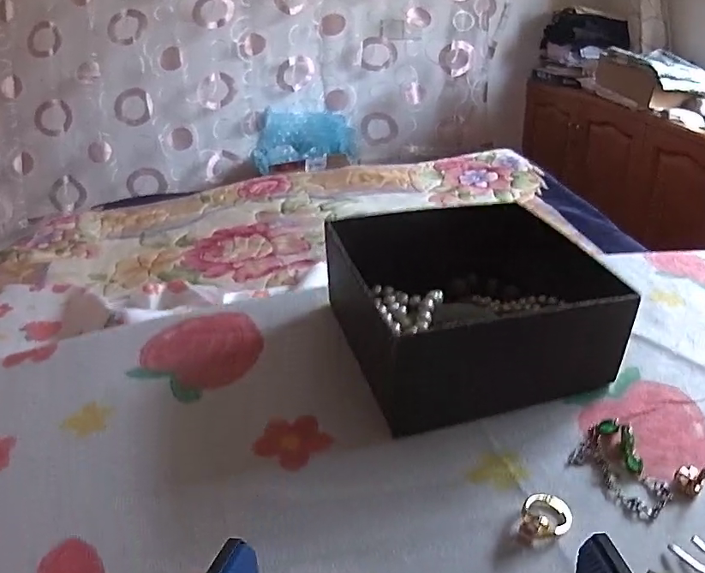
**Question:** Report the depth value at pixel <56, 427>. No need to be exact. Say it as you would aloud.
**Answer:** Twenty-five centimetres

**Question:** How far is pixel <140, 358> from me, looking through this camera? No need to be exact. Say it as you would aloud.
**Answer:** Thirty centimetres

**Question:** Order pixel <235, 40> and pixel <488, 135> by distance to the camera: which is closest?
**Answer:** Pixel <235, 40>

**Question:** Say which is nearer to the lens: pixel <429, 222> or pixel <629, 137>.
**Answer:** Pixel <429, 222>

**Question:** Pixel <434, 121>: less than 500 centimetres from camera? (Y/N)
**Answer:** Y

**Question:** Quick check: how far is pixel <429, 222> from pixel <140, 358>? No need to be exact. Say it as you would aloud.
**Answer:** Nineteen centimetres

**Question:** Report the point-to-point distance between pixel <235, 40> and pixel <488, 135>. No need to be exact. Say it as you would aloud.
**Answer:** One hundred fourteen centimetres

